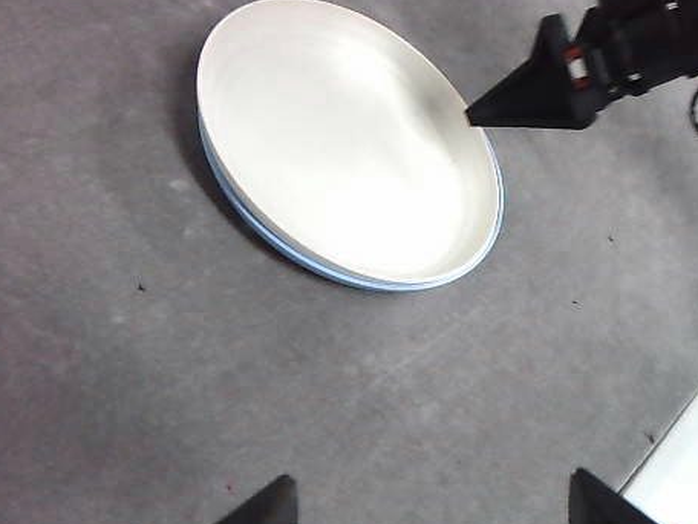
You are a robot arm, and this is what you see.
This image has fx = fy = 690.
> hand lined up w/ the white plate at 343,149 to within 29 mm?
no
> if the hand moves 280 mm straight ahead, does it still fall short of the white plate at 343,149
yes
